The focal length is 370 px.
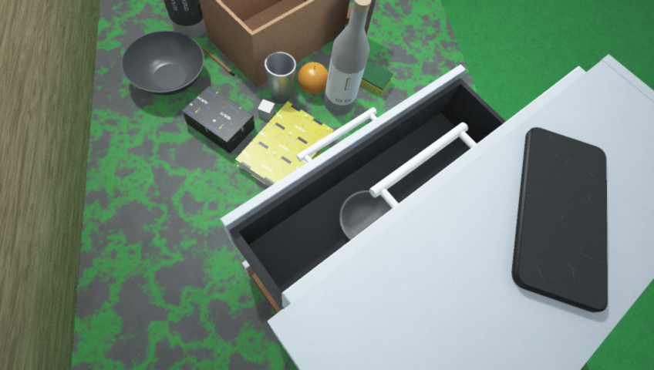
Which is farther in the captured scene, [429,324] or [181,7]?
[181,7]

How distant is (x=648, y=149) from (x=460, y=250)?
0.779ft

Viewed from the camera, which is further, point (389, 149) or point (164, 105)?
point (164, 105)

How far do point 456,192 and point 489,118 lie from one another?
0.293 metres

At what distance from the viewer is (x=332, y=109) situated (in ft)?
2.953

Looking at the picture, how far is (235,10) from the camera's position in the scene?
3.110 feet

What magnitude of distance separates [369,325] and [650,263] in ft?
0.831

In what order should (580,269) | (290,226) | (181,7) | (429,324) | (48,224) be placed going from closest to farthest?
(429,324)
(580,269)
(290,226)
(48,224)
(181,7)

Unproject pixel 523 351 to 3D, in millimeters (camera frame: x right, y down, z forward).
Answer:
(147, 125, 278)

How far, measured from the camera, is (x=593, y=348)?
28.5 centimetres

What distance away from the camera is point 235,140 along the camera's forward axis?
2.697 ft

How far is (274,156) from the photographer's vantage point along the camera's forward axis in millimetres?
812

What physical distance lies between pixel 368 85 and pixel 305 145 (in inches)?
9.78

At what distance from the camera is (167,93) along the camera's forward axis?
32.59 inches

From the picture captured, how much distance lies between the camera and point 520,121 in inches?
15.19

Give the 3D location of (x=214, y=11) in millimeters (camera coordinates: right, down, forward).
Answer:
(-254, -390, 834)

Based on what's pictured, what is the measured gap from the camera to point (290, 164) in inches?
31.82
